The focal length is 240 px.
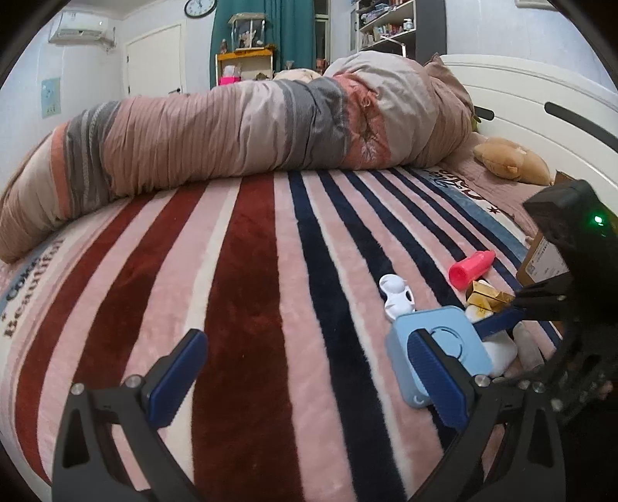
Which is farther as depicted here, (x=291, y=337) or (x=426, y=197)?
(x=426, y=197)

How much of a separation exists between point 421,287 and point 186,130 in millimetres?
494

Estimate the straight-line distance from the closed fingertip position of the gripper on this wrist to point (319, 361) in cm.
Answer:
7.0

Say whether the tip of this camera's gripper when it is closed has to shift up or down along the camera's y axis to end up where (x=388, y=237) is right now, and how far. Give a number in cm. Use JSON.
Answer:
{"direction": "up", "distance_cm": 7.0}

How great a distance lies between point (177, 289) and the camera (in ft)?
0.779

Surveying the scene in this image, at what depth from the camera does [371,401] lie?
152mm

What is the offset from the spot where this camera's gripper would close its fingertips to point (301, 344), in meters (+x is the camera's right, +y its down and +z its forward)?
(-0.005, 0.036, 0.064)

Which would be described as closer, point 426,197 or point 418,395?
point 418,395

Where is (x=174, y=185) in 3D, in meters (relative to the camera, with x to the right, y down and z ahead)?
(-0.309, -0.176, 0.468)

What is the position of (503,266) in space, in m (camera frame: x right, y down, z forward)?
(0.306, 0.008, 0.277)

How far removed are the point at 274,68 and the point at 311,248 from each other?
2744 mm

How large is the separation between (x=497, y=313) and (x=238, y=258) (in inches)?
11.76

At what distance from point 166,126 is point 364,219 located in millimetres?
433

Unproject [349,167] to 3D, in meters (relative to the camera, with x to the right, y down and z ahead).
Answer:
(0.107, -0.240, 0.567)

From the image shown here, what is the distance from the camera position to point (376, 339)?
0.198 metres

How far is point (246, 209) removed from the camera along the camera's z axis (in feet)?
1.290

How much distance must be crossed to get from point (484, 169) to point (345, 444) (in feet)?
2.381

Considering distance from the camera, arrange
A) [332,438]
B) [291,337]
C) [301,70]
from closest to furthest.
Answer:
[332,438] < [291,337] < [301,70]

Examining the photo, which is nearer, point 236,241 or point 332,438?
point 332,438

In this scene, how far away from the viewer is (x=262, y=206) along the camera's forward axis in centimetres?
39.9

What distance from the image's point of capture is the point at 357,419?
0.465 feet

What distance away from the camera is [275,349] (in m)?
0.189

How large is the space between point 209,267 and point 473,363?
0.963ft

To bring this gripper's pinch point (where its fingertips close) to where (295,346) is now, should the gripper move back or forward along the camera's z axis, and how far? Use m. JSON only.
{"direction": "forward", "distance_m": 0.062}

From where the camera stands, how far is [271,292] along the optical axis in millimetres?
242

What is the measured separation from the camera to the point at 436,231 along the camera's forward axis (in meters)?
0.347

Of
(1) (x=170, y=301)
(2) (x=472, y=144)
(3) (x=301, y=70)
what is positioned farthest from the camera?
(3) (x=301, y=70)
